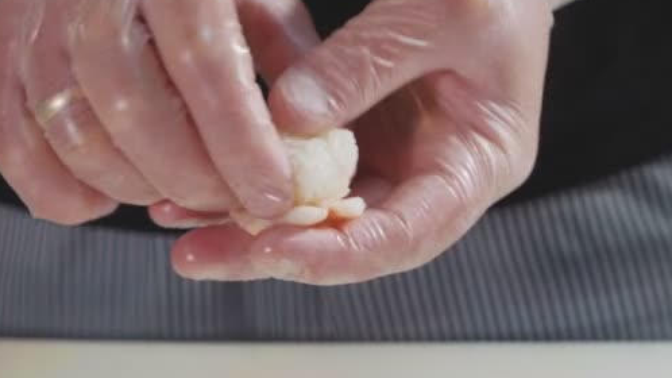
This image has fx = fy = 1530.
[request] Depth comparison between pixel (439, 286) and pixel (308, 169): which is farther?
[reply] Pixel (439, 286)
[request] Estimate how far from the lens the piece of sushi is. (in mm) No need to be exact.
[reply] ~502 millimetres
[request] How far off is the gold ring from whoever took this picture (mm)? No need to be exact.
[reply] ~508 millimetres
[request] Depth to pixel (455, 29), please. (in mm) No need to be exact.
[reply] ~522 millimetres
[request] How far is it from the gold ring at (56, 105) over to the piece of sushi at (316, 182) (mm)? No need to be exact.
[reply] ~91 millimetres
[request] Tell me how far it is between pixel (494, 185) and pixel (455, 29). (in mm) No need to be exact.
[reply] ~64 millimetres
